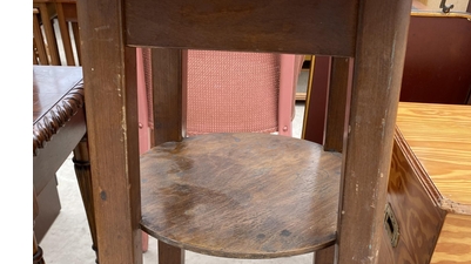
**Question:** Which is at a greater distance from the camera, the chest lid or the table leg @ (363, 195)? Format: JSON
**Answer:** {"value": "chest lid"}

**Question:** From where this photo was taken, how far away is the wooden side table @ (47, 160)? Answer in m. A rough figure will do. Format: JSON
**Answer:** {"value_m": 1.3}

